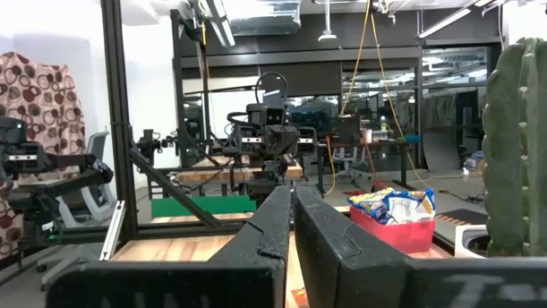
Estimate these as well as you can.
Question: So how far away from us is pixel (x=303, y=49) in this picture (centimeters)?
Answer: Roughly 438.2 cm from the viewpoint.

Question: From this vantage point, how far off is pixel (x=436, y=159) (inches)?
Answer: 190.4 in.

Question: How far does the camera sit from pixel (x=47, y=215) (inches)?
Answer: 28.3 in, roughly.

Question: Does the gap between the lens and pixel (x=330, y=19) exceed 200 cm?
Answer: Yes.

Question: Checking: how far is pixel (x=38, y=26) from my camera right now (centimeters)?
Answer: The camera is 306.7 cm from pixel (x=38, y=26).

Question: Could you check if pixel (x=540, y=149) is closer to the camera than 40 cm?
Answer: Yes.

